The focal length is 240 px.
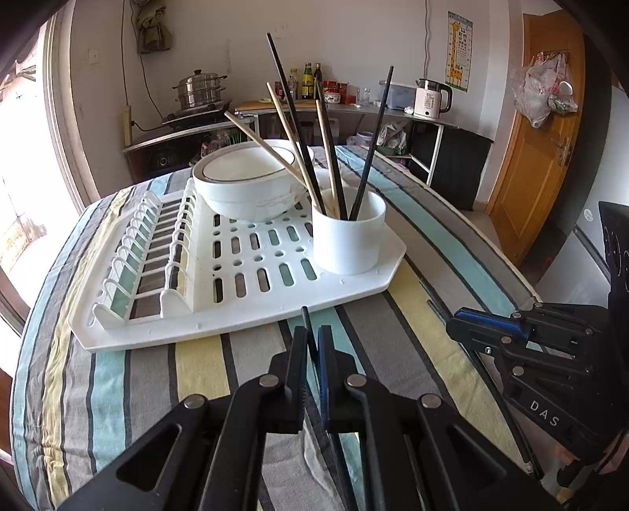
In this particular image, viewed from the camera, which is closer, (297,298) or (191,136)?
(297,298)

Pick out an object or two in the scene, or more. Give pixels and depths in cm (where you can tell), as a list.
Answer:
- black chopstick (306, 320)
- white cup (348, 236): 19.2 cm
- white drying rack (244, 275): 23.0 cm
- white bowl (252, 185): 22.0 cm
- steamer pot (201, 92): 87.7 cm
- kettle (431, 98): 89.1 cm

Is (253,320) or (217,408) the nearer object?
(217,408)

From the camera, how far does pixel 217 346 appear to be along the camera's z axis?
181 millimetres

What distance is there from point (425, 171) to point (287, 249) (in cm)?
138.4

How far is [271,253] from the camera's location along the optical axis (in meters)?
0.251

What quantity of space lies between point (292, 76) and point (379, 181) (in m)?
1.234

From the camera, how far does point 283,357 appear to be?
9.4 cm

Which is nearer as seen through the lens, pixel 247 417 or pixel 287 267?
pixel 247 417

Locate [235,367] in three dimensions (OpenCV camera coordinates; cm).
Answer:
(-5.8, 7.4, 16.9)

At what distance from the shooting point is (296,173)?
19.9 cm

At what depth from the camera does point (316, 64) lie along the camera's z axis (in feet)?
3.433

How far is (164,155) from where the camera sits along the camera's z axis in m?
1.040

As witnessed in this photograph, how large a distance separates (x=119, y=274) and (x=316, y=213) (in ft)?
0.758

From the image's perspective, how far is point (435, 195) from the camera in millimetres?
372

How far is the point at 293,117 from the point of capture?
172mm

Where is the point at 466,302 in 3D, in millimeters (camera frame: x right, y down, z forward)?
(163, 33, 214)

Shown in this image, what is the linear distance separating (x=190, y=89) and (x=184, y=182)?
0.924 m
